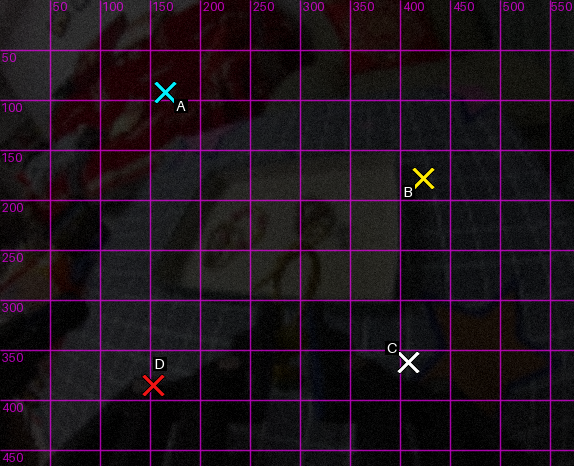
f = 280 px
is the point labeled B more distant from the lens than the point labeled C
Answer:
Yes.
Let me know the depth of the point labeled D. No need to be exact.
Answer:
60mm.
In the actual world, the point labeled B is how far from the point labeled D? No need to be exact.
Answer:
357mm.
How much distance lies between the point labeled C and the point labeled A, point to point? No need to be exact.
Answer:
1898mm.
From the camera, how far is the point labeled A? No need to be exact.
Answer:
1535mm.
